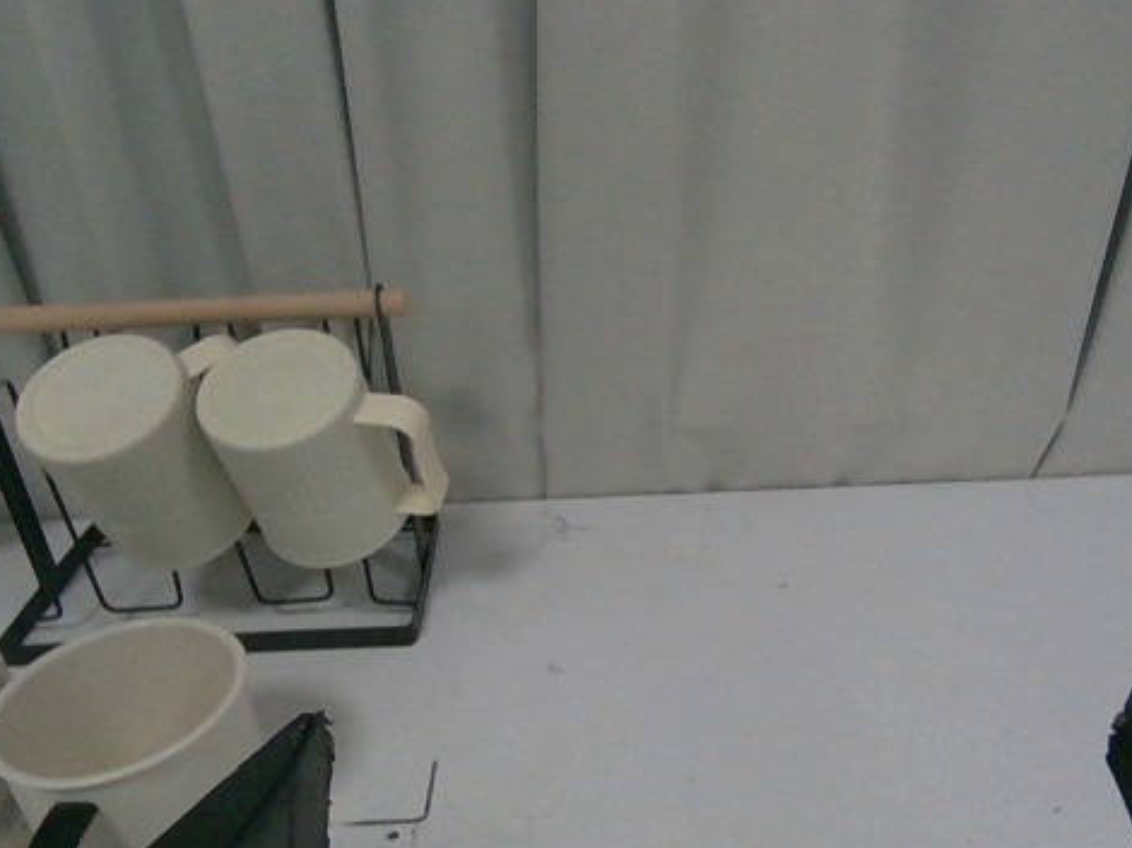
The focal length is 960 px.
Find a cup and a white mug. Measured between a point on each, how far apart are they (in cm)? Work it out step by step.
Cup: pixel (131, 719), depth ≈ 41.7 cm
White mug: pixel (104, 417), depth ≈ 42.6 cm
Difference across the image ≈ 13.4 cm
Depth difference = 42.6 - 41.7 = 0.9 cm
Straight-line distance = √(difference across the image² + depth difference²) = √(13.4² + 0.9²) = 13.4 cm
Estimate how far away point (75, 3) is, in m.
0.46
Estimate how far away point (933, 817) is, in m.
0.42
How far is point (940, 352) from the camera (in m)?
0.60
